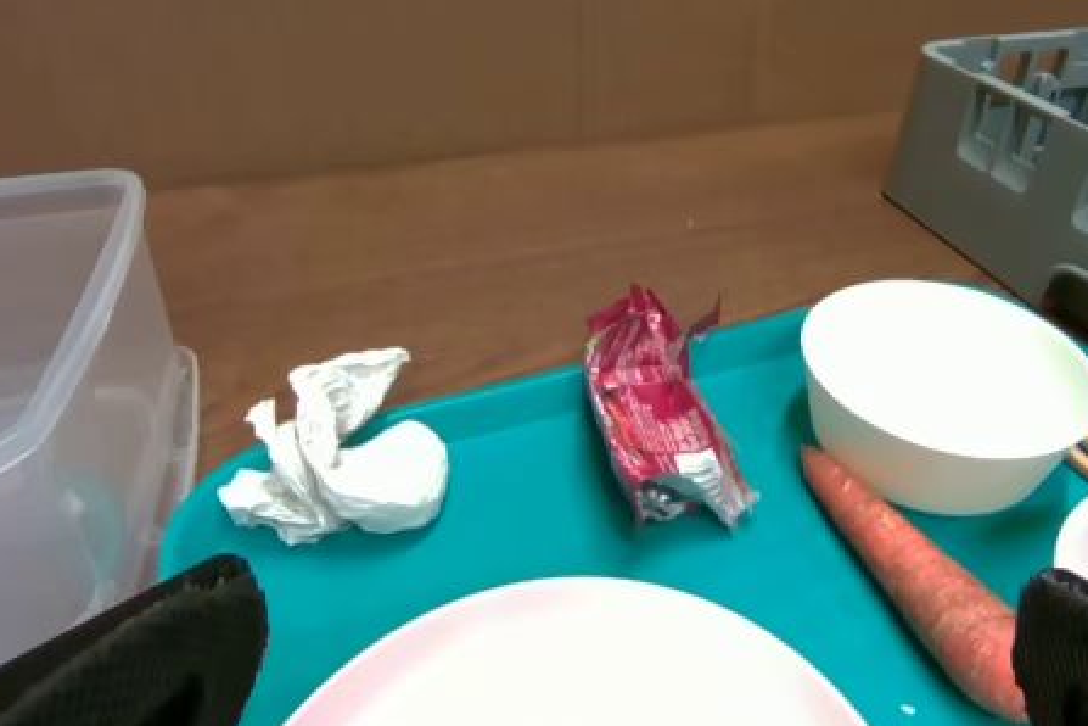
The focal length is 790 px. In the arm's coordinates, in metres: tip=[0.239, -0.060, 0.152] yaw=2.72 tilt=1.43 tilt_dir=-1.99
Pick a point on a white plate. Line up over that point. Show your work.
White plate: at (599, 666)
Going straight down, the gripper lands: below the image
Error right in the image ≈ -0.008 m
Error up in the image ≈ 0.085 m
Image right, in the arm's axes = (cos(yaw), sin(yaw)) = (cos(2.72), sin(2.72)) = (-0.912, 0.409)
Image up, in the arm's axes = (-sin(yaw), cos(yaw)) = (-0.409, -0.912)
Move = error right × image right + error up × image up = -0.008 × (-0.912, 0.409) + 0.085 × (-0.409, -0.912) = (-0.027, -0.081) m
New position = tip + move = (0.239, -0.060) + (-0.027, -0.081) = (0.212, -0.141) m
Length of the move = √((-0.027)² + (-0.081)²) = 0.085 m
Lined up already (within 0.02 m)? 0.085 ≥ 0.02, so no
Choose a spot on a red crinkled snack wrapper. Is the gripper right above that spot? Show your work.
Red crinkled snack wrapper: at (675, 466)
Going straight down, the gripper lands: below the image
Error right in the image ≈ 0.018 m
Error up in the image ≈ 0.173 m
Image right, in the arm's axes = (cos(yaw), sin(yaw)) = (cos(2.72), sin(2.72)) = (-0.912, 0.409)
Image up, in the arm's axes = (-sin(yaw), cos(yaw)) = (-0.409, -0.912)
Move = error right × image right + error up × image up = 0.018 × (-0.912, 0.409) + 0.173 × (-0.409, -0.912) = (-0.087, -0.150) m
New position = tip + move = (0.239, -0.060) + (-0.087, -0.150) = (0.152, -0.210) m
Length of the move = √((-0.087)² + (-0.150)²) = 0.173 m
Lined up (within 0.02 m)? 0.173 ≥ 0.02, so no
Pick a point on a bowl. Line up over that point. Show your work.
Bowl: at (957, 393)
Going straight down, the gripper lands: below the image
Error right in the image ≈ 0.144 m
Error up in the image ≈ 0.212 m
Image right, in the arm's axes = (cos(yaw), sin(yaw)) = (cos(2.72), sin(2.72)) = (-0.912, 0.409)
Image up, in the arm's axes = (-sin(yaw), cos(yaw)) = (-0.409, -0.912)
Move = error right × image right + error up × image up = 0.144 × (-0.912, 0.409) + 0.212 × (-0.409, -0.912) = (-0.218, -0.134) m
New position = tip + move = (0.239, -0.060) + (-0.218, -0.134) = (0.021, -0.194) m
Length of the move = √((-0.218)² + (-0.134)²) = 0.256 m
Lined up already (within 0.02 m)? 0.256 ≥ 0.02, so no
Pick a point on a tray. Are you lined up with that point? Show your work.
Tray: at (534, 522)
Going straight down, the gripper lands: below the image
Error right in the image ≈ -0.038 m
Error up in the image ≈ 0.153 m
Image right, in the arm's axes = (cos(yaw), sin(yaw)) = (cos(2.72), sin(2.72)) = (-0.912, 0.409)
Image up, in the arm's axes = (-sin(yaw), cos(yaw)) = (-0.409, -0.912)
Move = error right × image right + error up × image up = -0.038 × (-0.912, 0.409) + 0.153 × (-0.409, -0.912) = (-0.028, -0.155) m
New position = tip + move = (0.239, -0.060) + (-0.028, -0.155) = (0.211, -0.215) m
Length of the move = √((-0.028)² + (-0.155)²) = 0.158 m
Lined up (within 0.02 m)? 0.158 ≥ 0.02, so no
